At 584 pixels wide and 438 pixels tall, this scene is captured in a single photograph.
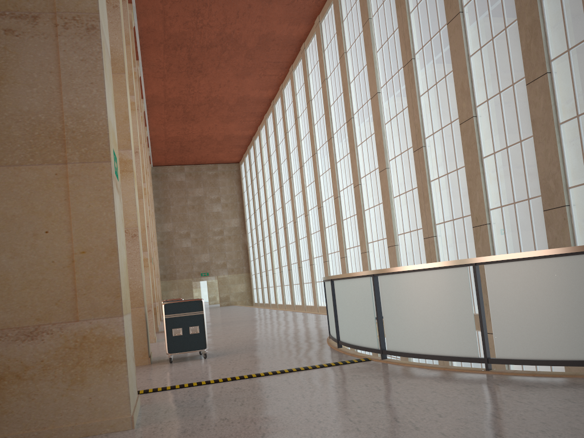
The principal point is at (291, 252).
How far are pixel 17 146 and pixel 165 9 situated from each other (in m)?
24.5

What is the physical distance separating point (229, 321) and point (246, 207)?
33654mm

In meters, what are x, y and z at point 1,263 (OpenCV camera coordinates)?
(-3.65, 0.14, 6.36)

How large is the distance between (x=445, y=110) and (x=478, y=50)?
249 centimetres

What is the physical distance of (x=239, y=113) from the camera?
44877mm

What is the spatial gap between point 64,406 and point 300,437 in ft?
10.2

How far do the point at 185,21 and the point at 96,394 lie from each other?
27.4m

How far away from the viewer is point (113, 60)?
13367 mm

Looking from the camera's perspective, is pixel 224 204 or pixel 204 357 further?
pixel 224 204

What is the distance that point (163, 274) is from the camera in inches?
2327

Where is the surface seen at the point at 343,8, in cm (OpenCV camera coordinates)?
(267, -1277, 2644)

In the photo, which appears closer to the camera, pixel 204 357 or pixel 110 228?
pixel 110 228

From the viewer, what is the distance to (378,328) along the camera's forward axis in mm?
9830

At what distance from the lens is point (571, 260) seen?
275 inches

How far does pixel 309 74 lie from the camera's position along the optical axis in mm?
32742

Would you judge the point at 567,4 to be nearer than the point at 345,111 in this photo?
Yes

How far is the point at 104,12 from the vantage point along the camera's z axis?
25.3 feet

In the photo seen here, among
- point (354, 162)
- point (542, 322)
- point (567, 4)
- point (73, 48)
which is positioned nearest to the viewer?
point (73, 48)

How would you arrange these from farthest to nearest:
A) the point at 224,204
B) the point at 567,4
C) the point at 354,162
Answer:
the point at 224,204
the point at 354,162
the point at 567,4

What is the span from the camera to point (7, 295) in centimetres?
634

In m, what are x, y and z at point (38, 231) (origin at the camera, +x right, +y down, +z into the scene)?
(-3.26, -0.27, 6.49)

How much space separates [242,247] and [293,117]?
26.8 metres

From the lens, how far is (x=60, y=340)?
6415mm
